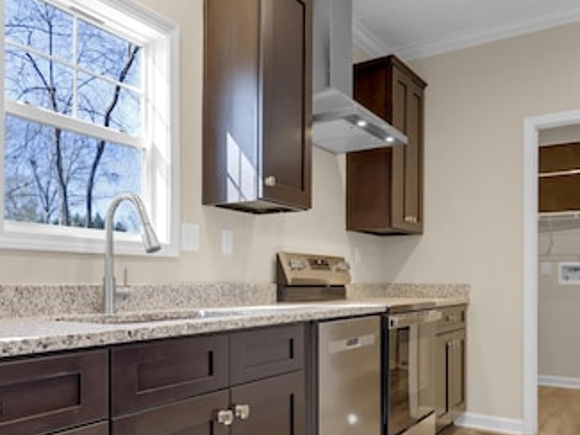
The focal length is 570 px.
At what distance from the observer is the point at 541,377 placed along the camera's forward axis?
5.82m

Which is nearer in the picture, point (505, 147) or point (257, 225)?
point (257, 225)

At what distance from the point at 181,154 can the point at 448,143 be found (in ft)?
8.24

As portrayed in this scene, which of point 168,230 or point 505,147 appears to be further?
point 505,147

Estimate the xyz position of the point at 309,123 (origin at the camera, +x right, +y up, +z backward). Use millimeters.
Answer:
(84, 443, -2852)

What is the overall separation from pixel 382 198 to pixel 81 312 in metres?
2.45

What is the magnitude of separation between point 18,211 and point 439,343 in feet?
8.48

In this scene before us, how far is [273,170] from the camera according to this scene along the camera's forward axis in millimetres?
2546

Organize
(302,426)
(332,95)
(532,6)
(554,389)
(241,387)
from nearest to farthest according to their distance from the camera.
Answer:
(241,387) → (302,426) → (332,95) → (532,6) → (554,389)

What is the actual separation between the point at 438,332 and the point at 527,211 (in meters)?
1.14

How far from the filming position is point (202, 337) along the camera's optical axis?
1590 millimetres

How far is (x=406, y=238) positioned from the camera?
4492 mm

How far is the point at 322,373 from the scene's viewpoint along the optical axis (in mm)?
2177

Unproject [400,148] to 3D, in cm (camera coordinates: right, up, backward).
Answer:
(73, 45, -404)

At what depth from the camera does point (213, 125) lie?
2.59 metres

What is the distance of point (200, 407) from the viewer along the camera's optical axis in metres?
1.55

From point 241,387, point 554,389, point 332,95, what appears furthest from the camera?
point 554,389

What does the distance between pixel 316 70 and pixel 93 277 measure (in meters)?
1.67

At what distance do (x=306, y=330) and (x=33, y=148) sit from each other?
1.18 meters

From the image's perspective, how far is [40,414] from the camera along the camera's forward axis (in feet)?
3.62

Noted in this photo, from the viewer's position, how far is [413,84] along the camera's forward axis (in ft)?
14.0

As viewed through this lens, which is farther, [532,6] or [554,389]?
[554,389]

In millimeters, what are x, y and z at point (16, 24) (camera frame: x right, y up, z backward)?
(-940, 660, -1952)
